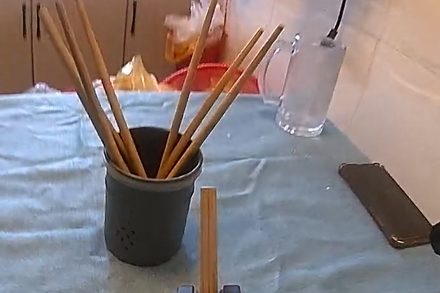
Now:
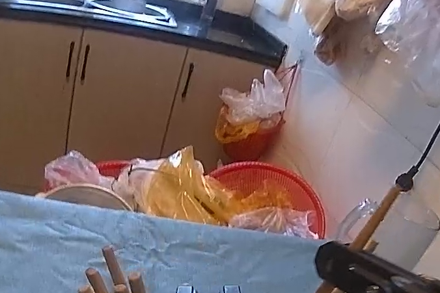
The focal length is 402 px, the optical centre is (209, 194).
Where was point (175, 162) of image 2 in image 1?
[126, 71]
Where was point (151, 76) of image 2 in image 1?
[99, 19]
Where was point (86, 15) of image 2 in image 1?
out of view
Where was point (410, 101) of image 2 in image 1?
out of view
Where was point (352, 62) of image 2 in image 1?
out of view
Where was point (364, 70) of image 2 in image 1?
out of view
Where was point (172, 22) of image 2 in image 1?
out of view
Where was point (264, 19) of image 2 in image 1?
out of view
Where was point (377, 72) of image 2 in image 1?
out of view
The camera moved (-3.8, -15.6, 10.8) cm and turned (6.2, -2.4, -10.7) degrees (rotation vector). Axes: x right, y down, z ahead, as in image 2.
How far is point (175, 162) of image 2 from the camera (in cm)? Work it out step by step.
Same point in image 1: (126, 71)
Lens distortion: too large to triangulate
Depth by eye ≈ 84.2 cm
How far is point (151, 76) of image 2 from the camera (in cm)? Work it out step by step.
Same point in image 1: (99, 19)
Lens distortion: too large to triangulate
Depth by eye ≈ 134.6 cm
